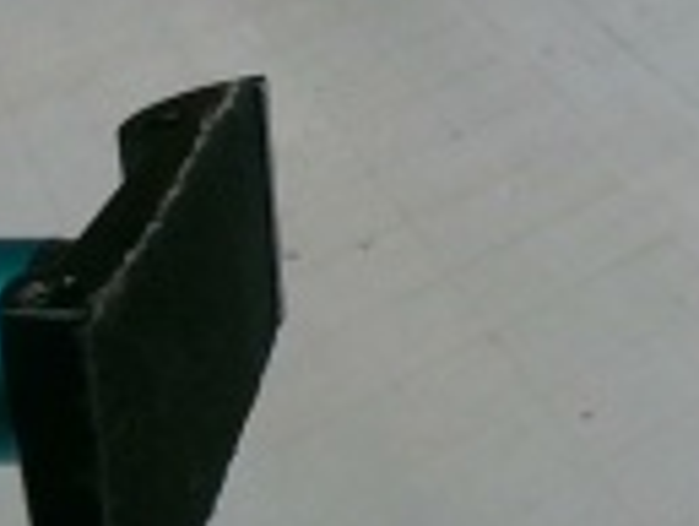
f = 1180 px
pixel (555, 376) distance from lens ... 24.7 cm.
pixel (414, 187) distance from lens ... 28.9 cm.
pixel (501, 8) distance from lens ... 33.0 cm.
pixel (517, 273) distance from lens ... 26.6 cm.
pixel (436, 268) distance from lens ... 27.2 cm.
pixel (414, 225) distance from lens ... 28.1 cm.
